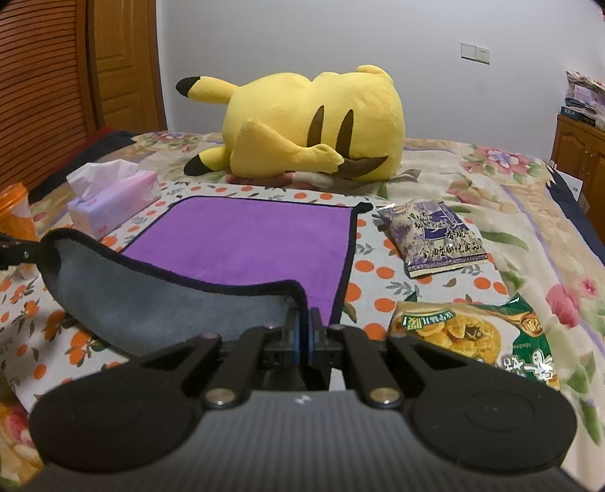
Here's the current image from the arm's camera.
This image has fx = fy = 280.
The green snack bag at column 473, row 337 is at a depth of 6.7 inches.
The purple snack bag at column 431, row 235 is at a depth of 12.0 inches.
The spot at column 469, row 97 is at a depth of 46.4 inches.
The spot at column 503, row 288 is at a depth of 10.2 inches.
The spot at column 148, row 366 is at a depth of 2.5 inches.
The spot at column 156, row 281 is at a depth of 7.5 inches.
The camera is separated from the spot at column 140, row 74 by 53.1 inches.
